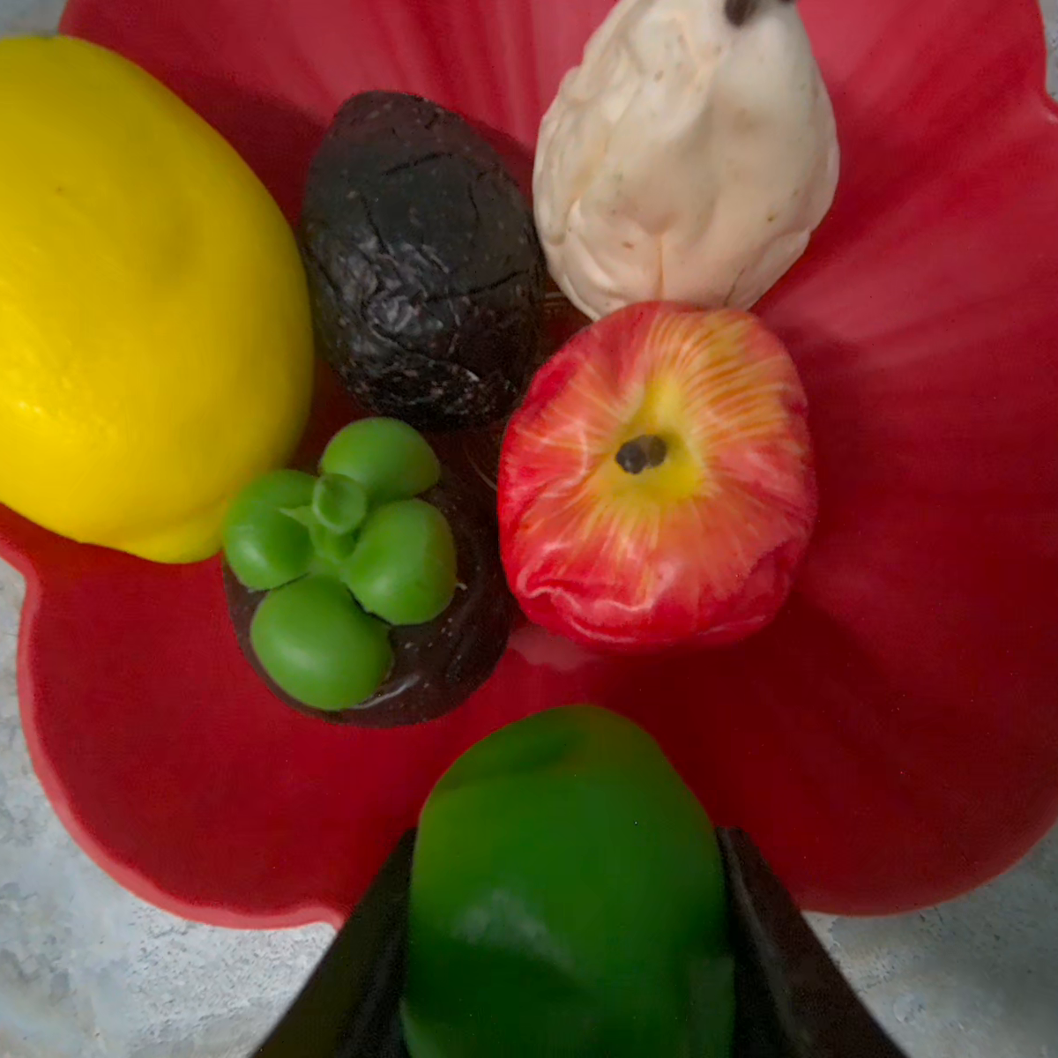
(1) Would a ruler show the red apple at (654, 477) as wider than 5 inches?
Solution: Nope
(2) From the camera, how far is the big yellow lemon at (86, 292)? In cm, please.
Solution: 9.7 centimeters
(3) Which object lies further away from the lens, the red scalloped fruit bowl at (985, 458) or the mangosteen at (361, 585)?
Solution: The red scalloped fruit bowl
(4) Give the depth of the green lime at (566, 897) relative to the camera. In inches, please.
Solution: 2.7 inches
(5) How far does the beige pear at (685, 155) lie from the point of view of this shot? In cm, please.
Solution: 9.9 centimeters
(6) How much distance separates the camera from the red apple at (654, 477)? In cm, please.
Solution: 10.2 centimeters
